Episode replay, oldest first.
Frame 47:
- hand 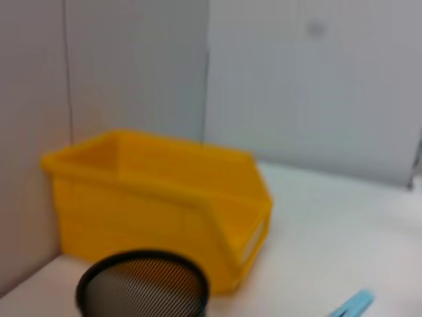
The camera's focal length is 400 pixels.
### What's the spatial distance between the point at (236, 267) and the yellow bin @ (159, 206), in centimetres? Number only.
9.1

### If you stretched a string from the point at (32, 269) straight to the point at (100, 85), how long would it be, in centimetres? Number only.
22.1

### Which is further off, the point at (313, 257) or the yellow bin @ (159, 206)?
point at (313, 257)

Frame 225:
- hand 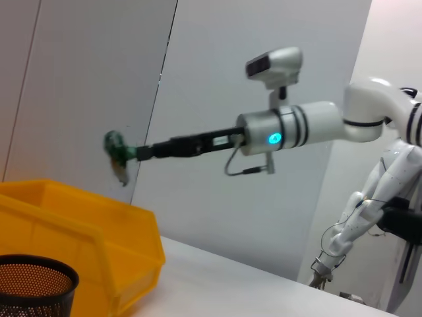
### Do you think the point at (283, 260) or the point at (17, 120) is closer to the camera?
point at (17, 120)

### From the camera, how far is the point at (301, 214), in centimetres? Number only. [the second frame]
84.7

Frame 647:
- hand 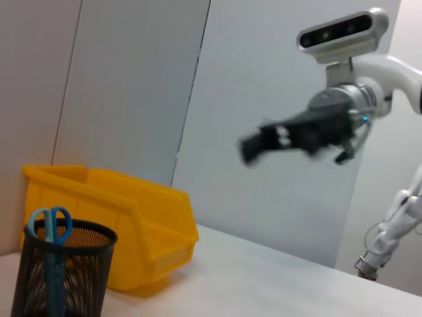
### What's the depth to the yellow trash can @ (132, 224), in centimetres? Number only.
48.3

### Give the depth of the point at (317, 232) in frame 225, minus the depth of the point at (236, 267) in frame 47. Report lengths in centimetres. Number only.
218.6

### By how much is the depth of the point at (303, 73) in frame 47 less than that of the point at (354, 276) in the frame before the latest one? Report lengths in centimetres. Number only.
180.8

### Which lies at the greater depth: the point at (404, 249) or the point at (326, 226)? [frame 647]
point at (404, 249)

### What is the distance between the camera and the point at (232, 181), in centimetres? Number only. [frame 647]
92.2

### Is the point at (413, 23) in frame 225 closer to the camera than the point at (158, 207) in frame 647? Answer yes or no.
no

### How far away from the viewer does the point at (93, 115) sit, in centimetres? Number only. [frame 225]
69.8

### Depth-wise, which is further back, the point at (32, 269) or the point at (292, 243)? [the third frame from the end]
point at (292, 243)

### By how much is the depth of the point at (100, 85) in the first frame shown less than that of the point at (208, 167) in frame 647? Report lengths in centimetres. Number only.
45.3

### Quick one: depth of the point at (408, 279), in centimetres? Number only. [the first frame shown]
45.8

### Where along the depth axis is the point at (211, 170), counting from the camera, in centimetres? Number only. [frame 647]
93.9

